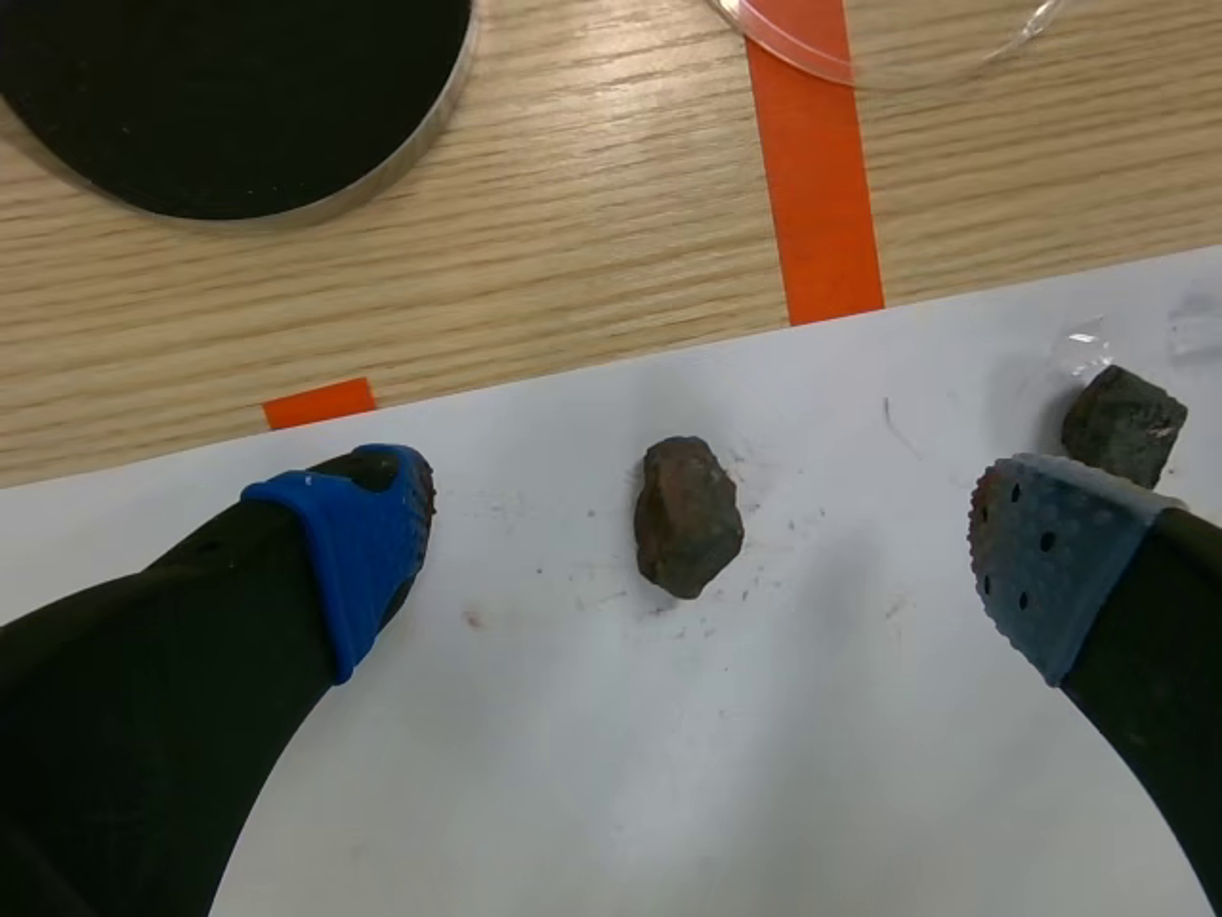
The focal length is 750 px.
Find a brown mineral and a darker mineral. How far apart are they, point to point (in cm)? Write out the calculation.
Brown mineral: at (688, 516), depth ≈ 12.9 cm
Darker mineral: at (1123, 425), depth ≈ 14.1 cm
Difference across the image ≈ 8.6 cm
Depth difference = 14.1 - 12.9 = 1.2 cm
Straight-line distance = √(difference across the image² + depth difference²) = √(8.6² + 1.2²) = 8.7 cm
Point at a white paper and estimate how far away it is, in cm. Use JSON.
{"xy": [764, 765], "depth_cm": 16.0}
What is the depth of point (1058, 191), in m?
0.152
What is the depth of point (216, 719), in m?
0.076
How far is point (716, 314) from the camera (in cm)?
14.6
